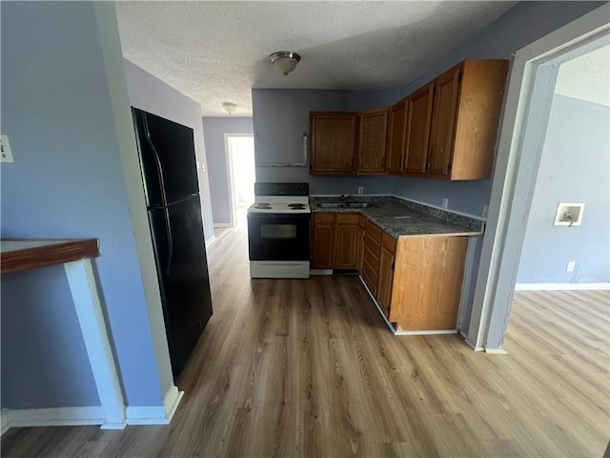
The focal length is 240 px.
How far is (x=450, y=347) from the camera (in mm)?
1936

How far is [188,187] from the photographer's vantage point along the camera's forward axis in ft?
5.73

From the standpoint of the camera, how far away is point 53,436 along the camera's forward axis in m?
1.28

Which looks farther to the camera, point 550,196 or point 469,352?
point 550,196

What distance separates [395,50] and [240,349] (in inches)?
113

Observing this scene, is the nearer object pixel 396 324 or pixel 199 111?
pixel 396 324

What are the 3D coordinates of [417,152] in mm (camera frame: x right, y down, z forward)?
(1063, -722, 2248)

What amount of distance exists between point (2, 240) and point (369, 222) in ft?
8.43

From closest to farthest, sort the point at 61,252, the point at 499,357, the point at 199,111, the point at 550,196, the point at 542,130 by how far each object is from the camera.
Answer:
the point at 61,252
the point at 542,130
the point at 499,357
the point at 550,196
the point at 199,111

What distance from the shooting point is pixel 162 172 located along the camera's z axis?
137 centimetres

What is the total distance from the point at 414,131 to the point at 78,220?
102 inches

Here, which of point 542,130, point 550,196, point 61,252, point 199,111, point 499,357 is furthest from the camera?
point 199,111

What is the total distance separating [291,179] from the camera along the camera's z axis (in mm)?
3521

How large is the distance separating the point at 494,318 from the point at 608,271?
2.33 m

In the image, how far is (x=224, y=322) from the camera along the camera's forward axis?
2.25 meters

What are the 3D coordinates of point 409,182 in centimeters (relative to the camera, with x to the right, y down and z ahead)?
(135, -60, 308)

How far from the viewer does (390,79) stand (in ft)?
9.42

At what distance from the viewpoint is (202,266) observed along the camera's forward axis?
6.58ft

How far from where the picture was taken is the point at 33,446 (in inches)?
48.3

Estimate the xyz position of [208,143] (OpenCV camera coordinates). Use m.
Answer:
(-2.16, -1.91, 5.34)

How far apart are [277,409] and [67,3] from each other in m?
2.15

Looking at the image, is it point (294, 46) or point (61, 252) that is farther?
point (294, 46)

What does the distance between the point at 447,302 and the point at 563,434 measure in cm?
91
